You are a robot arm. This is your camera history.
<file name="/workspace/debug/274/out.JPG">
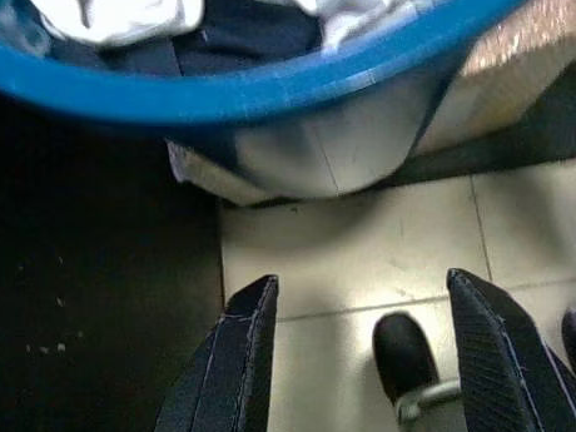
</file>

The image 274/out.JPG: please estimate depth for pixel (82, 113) Along the camera's viewing axis, pixel (82, 113) is 17.0 centimeters out.
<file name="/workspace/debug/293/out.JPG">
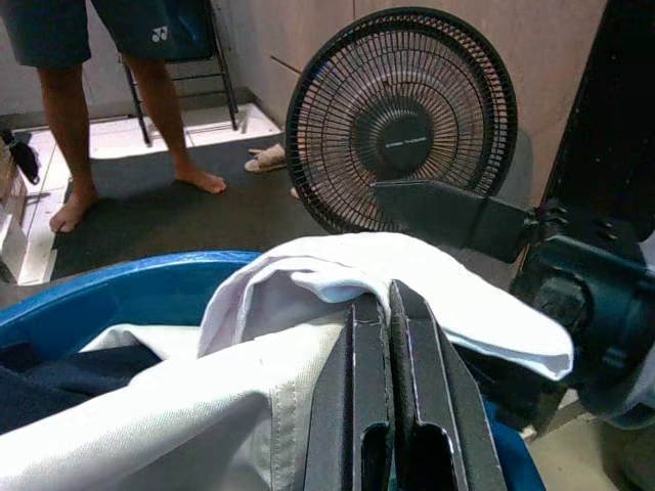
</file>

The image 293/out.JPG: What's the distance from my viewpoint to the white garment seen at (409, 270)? The white garment seen at (409, 270) appears at a camera distance of 11.7 centimeters.
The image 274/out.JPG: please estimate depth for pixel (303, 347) Pixel (303, 347) is at a depth of 64.9 centimeters.
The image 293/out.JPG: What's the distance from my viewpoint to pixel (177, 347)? Pixel (177, 347) is at a depth of 25.0 centimeters.
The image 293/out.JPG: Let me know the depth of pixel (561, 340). Measured from the camera, pixel (561, 340) is 11.9 centimeters away.
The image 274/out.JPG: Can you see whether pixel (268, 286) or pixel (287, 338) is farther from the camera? Given pixel (268, 286) and pixel (287, 338), the farther one from the lens is pixel (287, 338).
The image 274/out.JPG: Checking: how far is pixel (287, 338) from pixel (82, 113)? Taking depth into account, pixel (287, 338) and pixel (82, 113) are 53.2 centimeters apart.
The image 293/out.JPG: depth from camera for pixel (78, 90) Pixel (78, 90) lies at roughly 115.2 centimeters from the camera.
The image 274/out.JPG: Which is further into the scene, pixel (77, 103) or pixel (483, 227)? Of pixel (77, 103) and pixel (483, 227), the more distant from the viewpoint is pixel (483, 227).
